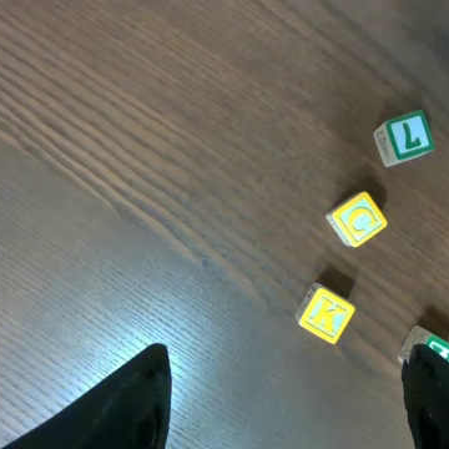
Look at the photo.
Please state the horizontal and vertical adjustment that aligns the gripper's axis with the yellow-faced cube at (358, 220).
Right 5.2 centimetres / down 4.9 centimetres.
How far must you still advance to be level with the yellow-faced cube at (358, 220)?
18.5 centimetres.
